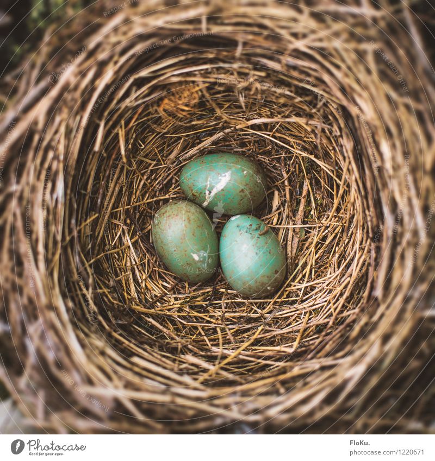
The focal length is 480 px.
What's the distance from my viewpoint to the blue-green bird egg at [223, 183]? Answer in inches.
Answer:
6.2 inches
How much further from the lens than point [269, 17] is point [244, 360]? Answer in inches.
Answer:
0.9 inches
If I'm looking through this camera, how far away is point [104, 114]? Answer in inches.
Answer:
5.5 inches
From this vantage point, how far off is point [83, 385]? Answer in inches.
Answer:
4.8 inches
